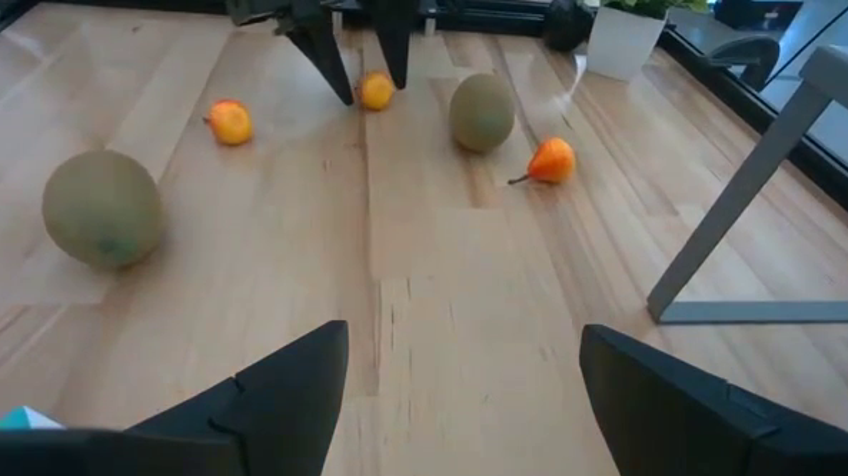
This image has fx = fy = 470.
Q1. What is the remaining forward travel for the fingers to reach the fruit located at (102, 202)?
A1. 126 millimetres.

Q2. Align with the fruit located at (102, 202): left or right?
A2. Left.

